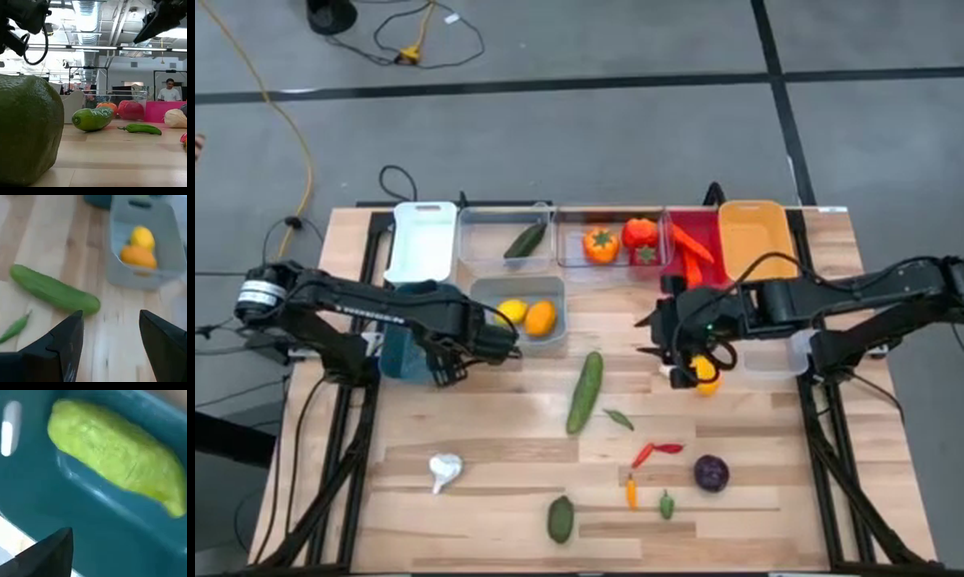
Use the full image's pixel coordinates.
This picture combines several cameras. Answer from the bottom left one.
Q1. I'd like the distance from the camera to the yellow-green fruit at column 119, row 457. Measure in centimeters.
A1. 16.8 cm

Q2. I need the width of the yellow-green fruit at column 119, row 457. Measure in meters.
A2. 0.044 m

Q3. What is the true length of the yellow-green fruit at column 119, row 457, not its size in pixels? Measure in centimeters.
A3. 11.6 cm

